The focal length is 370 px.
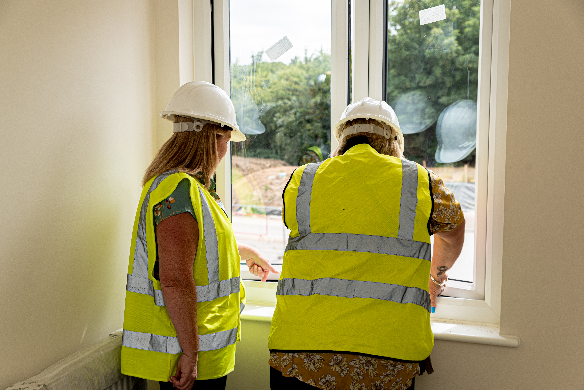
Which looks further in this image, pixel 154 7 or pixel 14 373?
pixel 154 7

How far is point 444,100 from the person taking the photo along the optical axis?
1.70 meters

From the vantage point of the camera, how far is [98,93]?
1.42m

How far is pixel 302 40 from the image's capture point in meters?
1.86

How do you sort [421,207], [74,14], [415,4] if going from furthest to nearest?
[415,4], [74,14], [421,207]

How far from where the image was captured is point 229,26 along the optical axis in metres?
1.97

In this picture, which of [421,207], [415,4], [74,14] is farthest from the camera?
[415,4]

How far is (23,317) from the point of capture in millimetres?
1120

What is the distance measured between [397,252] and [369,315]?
8.0 inches

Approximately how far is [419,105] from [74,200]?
4.96 ft

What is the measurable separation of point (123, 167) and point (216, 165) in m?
0.52

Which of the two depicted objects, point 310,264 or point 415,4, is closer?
point 310,264

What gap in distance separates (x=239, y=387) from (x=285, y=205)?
105 cm

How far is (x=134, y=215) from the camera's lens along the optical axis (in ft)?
5.43

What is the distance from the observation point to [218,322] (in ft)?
4.01

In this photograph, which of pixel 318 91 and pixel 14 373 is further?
pixel 318 91

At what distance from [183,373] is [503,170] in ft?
4.51

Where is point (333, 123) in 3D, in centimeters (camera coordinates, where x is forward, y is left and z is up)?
(184, -21, 36)

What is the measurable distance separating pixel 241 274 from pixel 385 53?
137 centimetres

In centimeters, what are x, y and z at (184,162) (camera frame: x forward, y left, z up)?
(125, 37, 11)

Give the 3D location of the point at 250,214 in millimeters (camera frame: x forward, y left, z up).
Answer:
(2012, 228, -108)

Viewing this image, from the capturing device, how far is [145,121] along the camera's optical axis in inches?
68.9

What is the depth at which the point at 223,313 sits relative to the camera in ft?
4.09
